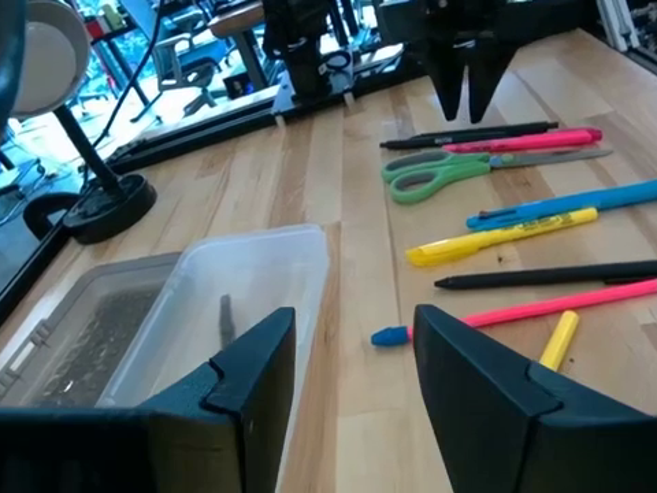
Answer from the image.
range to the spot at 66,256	57 centimeters.
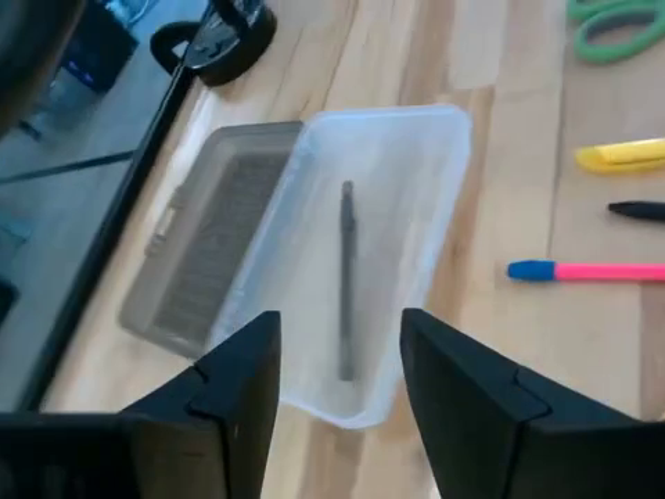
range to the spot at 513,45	35 centimeters.
